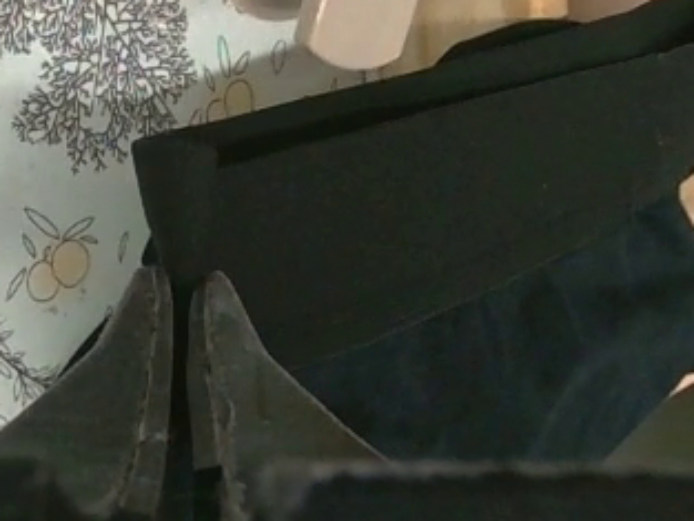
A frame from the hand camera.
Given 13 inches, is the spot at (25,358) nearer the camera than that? yes
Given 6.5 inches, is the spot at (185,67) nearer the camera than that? no
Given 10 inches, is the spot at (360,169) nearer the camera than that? yes
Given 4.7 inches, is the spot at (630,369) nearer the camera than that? no
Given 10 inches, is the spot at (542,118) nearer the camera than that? yes
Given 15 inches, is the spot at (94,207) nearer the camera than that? yes
